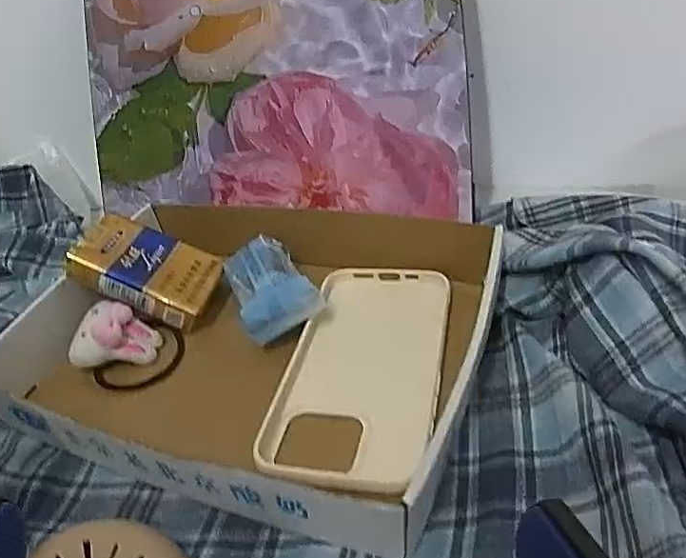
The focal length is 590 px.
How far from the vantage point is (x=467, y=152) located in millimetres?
355

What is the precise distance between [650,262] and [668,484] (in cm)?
10.7

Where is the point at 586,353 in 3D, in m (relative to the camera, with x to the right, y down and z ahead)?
(0.116, 0.033, 0.257)

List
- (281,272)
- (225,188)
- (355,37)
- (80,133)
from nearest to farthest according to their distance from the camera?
(281,272), (355,37), (225,188), (80,133)

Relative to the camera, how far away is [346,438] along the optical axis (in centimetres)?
24.8

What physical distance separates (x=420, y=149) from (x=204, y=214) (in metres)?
0.146

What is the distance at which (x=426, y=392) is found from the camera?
10.38 inches

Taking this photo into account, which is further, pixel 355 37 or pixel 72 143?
pixel 72 143

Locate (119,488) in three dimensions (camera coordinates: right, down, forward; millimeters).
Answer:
(-101, 96, 241)

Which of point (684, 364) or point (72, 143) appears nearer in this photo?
point (684, 364)

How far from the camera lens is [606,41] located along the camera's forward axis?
0.395 m

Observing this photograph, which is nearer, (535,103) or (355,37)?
(355,37)

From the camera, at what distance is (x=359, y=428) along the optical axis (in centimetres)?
25.2

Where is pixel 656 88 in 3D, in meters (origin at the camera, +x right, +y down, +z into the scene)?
(0.251, -0.154, 0.400)

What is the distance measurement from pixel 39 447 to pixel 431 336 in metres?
0.211

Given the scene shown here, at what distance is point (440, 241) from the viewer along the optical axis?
32.4 cm

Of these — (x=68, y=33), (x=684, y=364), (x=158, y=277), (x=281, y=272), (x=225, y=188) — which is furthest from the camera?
(x=68, y=33)

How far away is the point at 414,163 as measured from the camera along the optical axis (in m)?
0.367

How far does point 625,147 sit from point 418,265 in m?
0.234

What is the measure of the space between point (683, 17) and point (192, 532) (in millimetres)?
475

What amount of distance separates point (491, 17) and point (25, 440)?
42.8 centimetres

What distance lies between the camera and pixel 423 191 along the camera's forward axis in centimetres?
37.1

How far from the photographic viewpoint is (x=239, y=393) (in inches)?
11.13
